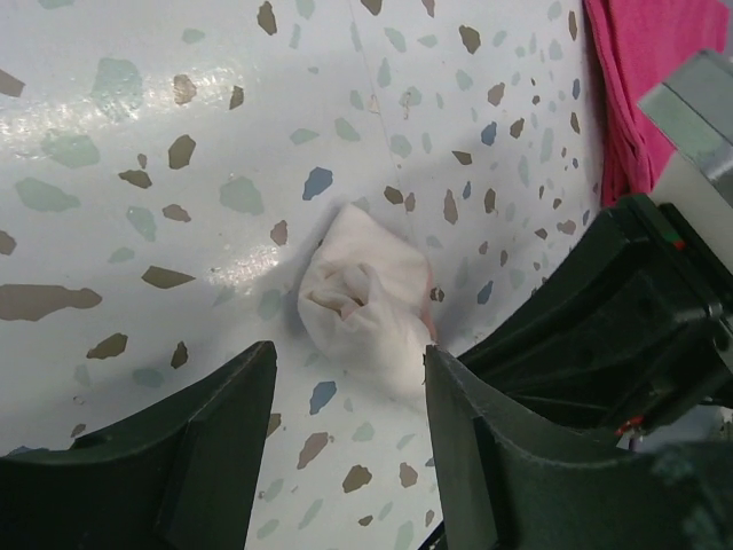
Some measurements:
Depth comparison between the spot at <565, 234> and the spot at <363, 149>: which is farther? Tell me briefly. The spot at <565, 234> is further away.
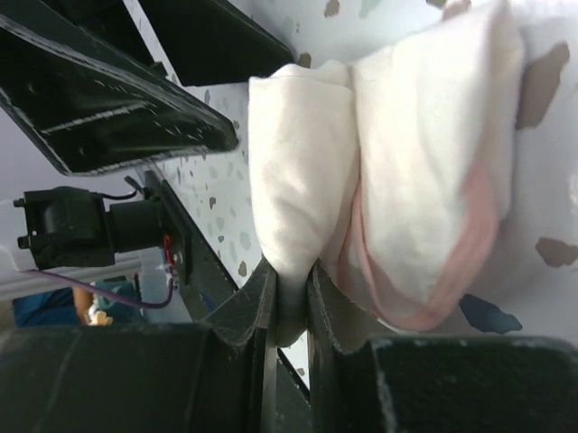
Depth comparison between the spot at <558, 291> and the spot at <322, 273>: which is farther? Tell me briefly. The spot at <322, 273> is further away.
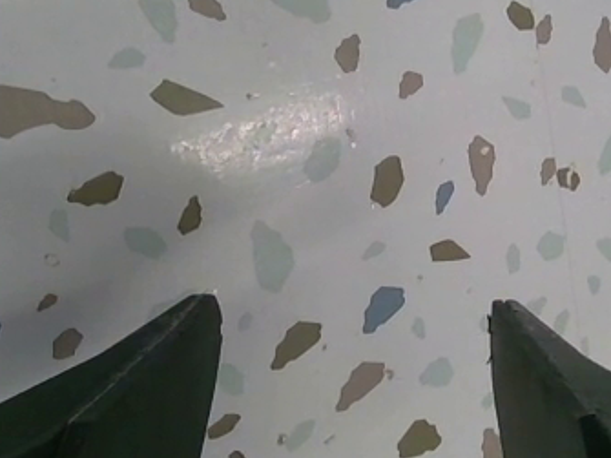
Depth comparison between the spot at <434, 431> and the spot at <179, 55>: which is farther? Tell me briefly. The spot at <434, 431> is further away.
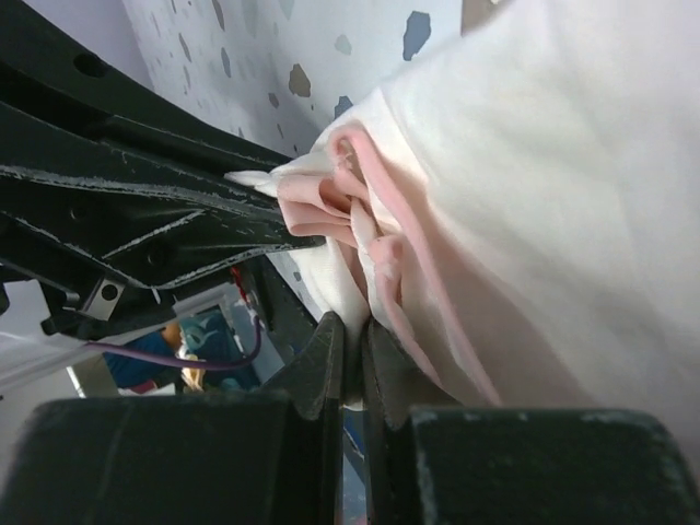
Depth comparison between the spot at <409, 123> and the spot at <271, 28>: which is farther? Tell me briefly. The spot at <271, 28> is further away.
